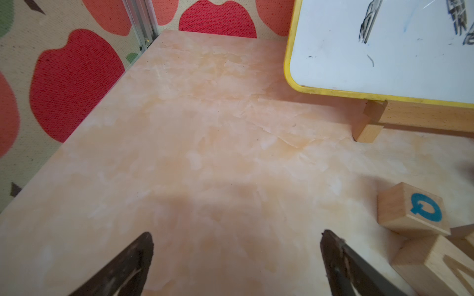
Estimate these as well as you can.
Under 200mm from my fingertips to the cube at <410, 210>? Yes
